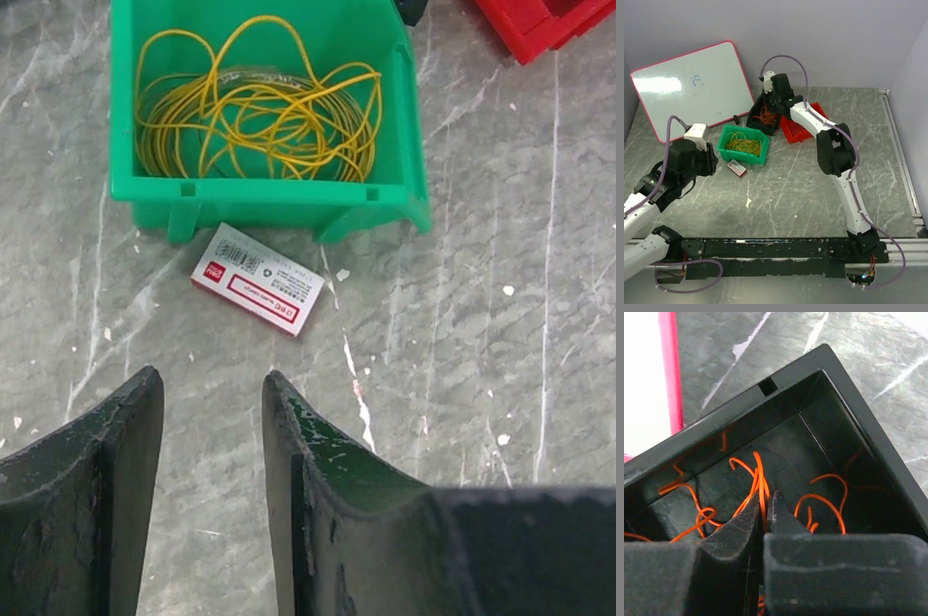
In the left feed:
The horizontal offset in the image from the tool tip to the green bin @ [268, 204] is 2.2 centimetres to the right.
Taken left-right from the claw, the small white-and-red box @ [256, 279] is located 1.8 centimetres to the right.
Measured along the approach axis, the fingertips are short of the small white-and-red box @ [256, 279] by 13.3 centimetres.
